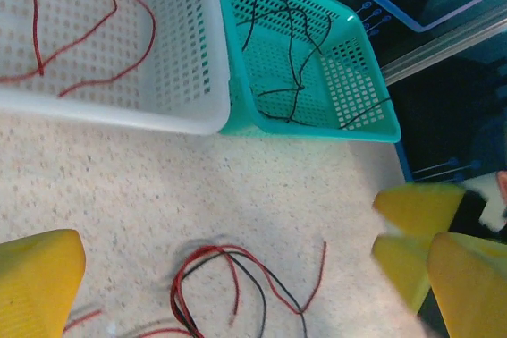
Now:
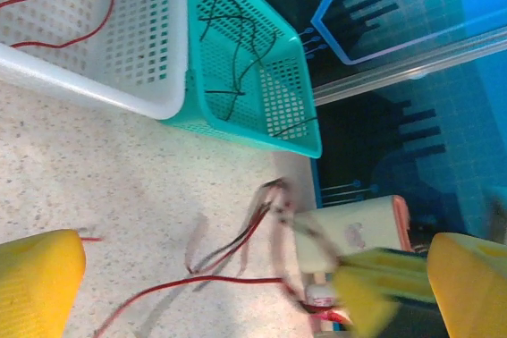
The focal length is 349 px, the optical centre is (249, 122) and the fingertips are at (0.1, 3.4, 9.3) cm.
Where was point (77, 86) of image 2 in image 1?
[125, 120]
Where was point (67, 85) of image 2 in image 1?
[116, 121]
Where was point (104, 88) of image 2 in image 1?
[150, 117]
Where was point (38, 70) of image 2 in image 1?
[88, 113]
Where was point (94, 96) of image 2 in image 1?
[142, 126]
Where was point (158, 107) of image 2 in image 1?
[204, 125]
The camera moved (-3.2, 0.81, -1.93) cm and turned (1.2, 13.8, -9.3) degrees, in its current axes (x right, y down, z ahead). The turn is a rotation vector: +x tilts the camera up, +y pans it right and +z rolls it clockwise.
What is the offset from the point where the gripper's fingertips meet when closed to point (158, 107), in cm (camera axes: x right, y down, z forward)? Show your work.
Same point in image 1: (204, 125)
Lens distortion: small
Corrected for the turn = (204, 125) rotated by (-1.2, -13.8, 9.3) degrees = (114, 118)
Disparity in x = 114 - 158 = -44 px
Pixels from centre = 114 - 249 = -135 px
Depth = (focal length * move right - pixels from centre * move ahead) / disparity = (349 * (-3.2) - (-135) * (-1.93)) / (-44) = (-1116.8 - 260.55) / (-44) = -1377.35 / (-44) = 31.3 cm
Right of the camera = (x - centre x) * depth / focal length = (158 - 249) * 31.3 / 349 = -8.2 cm
Down from the camera = (y - centre y) * depth / focal length = (107 - 122) * 31.3 / 349 = -1.3 cm
Offset = (right, down, depth) - fingertips = (-8.2, -1.3, 31.3) - (0.1, 3.4, 9.3) = (-8.3, -4.7, 22.0) cm
If I closed now, would that point be between the fingertips? no
